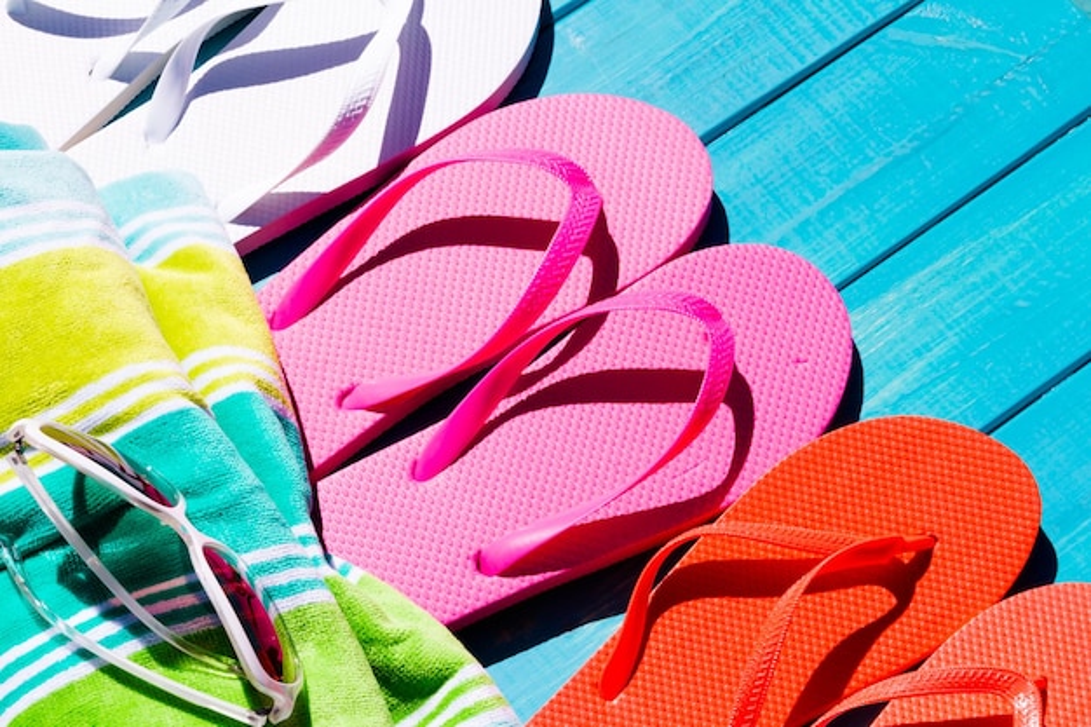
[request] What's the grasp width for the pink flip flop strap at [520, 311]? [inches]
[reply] Looks like 3.1 inches.
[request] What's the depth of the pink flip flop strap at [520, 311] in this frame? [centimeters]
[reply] The depth is 79.5 centimeters.
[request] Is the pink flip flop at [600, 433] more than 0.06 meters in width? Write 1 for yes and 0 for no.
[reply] 1
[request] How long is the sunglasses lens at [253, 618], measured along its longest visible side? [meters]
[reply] I'd say 0.054 meters.
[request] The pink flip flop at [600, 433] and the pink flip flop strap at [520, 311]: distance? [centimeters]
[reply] Estimated: 5.7 centimeters.
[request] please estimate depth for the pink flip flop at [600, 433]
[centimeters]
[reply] The pink flip flop at [600, 433] sits about 80.2 centimeters away.
